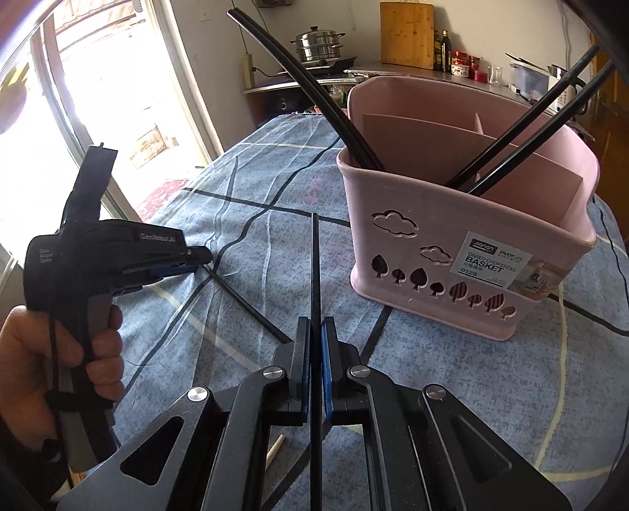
The pink chopstick basket at (x=432, y=251) has a depth from the camera of 120 mm.
The spot at pixel (x=267, y=170) sits deeper in the scene than the spot at pixel (x=436, y=299), by 180 mm.
The blue checked tablecloth at (x=251, y=188) lies at roughly 306 mm from the camera.
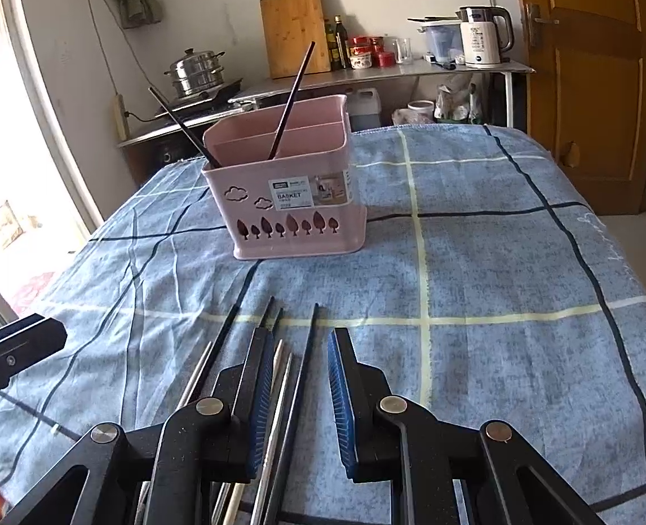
The spot at pixel (x=137, y=58) has a depth from the camera of 1440 mm.
The spot at pixel (x=153, y=172) sits deeper in the scene than the spot at pixel (x=377, y=444), by 1540 mm.
The pink utensil basket at (x=295, y=195) lies at roughly 325 mm from the camera.
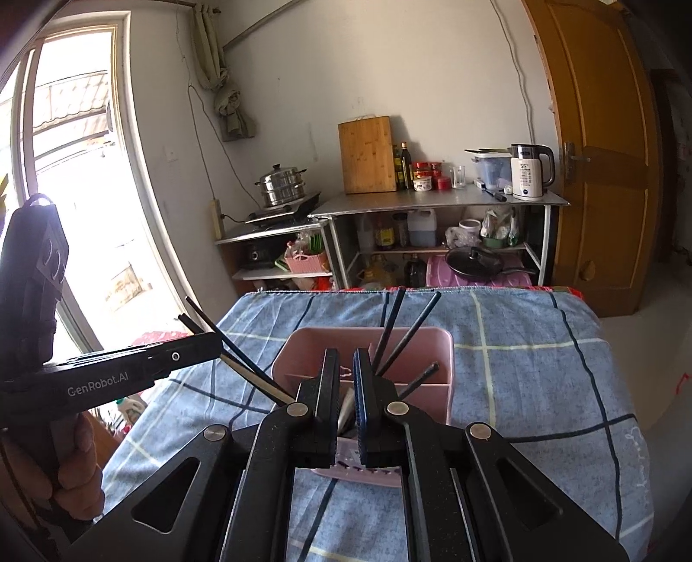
The spot at pixel (x=447, y=253) has a depth from the camera of 1276 mm.
The spot at pixel (x=123, y=283) sits deeper in the scene than the spot at pixel (x=470, y=365), by 2617 mm.
The spot at pixel (x=382, y=275) lies at roughly 1592 mm from the camera.
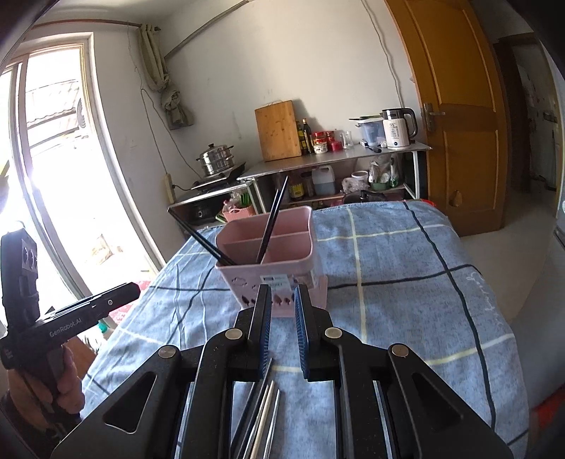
The spot at pixel (x=233, y=171) has a depth from the camera of 1450 mm.
The spot at pixel (x=161, y=251) sits deeper in the scene than the blue checked tablecloth at (x=406, y=282), by 1158 mm.
The spot at pixel (x=146, y=140) lies at roughly 1294 mm from the camera.
